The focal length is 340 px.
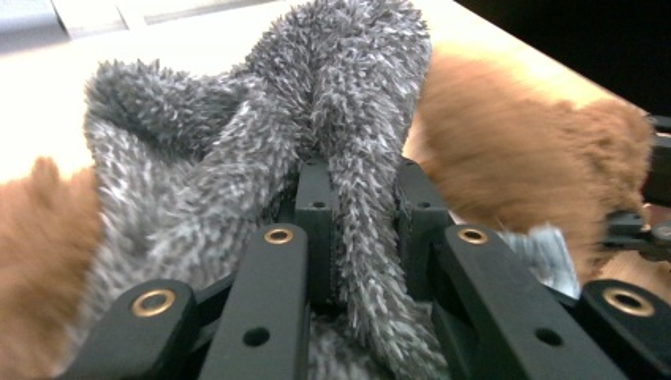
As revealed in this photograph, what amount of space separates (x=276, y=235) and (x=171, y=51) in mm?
341

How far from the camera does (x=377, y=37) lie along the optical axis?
0.369ft

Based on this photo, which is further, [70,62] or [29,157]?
[70,62]

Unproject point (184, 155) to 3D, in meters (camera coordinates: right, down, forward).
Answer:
(-0.053, -0.012, 0.122)

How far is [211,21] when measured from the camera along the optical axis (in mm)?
387

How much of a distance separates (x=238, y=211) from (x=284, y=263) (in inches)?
1.35

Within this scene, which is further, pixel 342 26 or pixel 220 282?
pixel 342 26

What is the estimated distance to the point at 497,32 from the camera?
46.2 centimetres

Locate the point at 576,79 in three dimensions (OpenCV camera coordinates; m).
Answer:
(0.295, -0.133, 0.412)

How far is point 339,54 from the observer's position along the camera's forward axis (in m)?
0.110

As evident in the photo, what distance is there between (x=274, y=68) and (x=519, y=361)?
105 millimetres

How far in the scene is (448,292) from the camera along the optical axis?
7.5cm

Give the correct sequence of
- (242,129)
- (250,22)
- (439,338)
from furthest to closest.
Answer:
(250,22)
(242,129)
(439,338)

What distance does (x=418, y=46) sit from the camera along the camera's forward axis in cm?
11.6

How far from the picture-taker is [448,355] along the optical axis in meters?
0.070

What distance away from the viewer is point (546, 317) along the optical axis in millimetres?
54

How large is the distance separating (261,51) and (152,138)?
48mm
